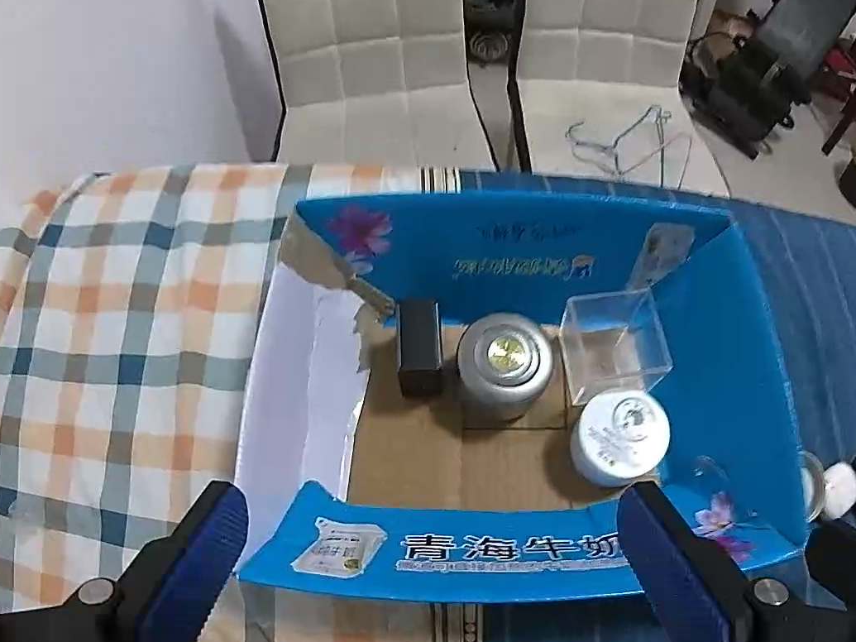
What depth does the camera see the blue carton located at (478, 252) at? Report lengths in mm.
Answer:
around 357 millimetres
Tell me the width of the silver tin located at (506, 356) in the real world. Report lengths in mm.
Answer:
around 64 millimetres
depth of the silver tin located at (506, 356)
Report lengths in mm.
Answer:
around 338 millimetres
